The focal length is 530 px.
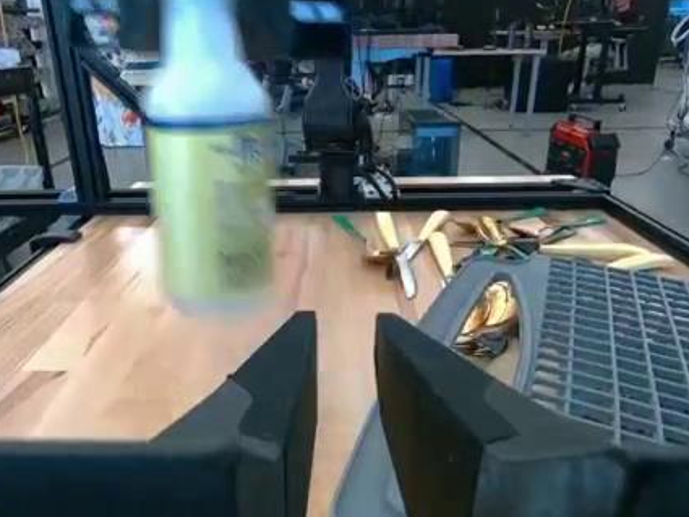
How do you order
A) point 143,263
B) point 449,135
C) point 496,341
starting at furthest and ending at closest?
point 449,135 → point 143,263 → point 496,341

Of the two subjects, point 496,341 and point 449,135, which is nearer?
point 496,341

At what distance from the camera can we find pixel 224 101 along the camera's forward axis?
268 mm

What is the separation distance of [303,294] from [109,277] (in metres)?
0.212

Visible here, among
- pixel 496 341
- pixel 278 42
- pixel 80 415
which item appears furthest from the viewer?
pixel 496 341

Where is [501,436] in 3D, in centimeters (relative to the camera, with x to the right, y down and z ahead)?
(1.8, 2.0, 6.2)

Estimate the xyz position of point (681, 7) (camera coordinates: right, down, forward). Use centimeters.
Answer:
(296.8, -222.4, 482.4)

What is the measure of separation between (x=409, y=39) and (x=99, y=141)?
177.0 centimetres

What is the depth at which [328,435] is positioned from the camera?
13.35 inches

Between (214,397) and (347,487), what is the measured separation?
253 mm

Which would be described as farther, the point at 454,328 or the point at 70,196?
the point at 70,196

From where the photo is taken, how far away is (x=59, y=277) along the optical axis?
0.541m

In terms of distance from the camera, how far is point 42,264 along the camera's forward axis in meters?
0.571

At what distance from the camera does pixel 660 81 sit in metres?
5.062

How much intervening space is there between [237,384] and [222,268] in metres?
0.232

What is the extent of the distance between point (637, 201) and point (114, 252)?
324.3 cm

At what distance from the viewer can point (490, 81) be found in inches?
201.70

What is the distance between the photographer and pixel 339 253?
60.5cm

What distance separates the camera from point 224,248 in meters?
0.293

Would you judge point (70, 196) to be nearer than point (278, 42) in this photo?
No

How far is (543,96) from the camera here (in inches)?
198.31

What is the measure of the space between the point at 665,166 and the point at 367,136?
3857 mm

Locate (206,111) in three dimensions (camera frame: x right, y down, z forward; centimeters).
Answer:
(-7.2, -7.7, 26.6)
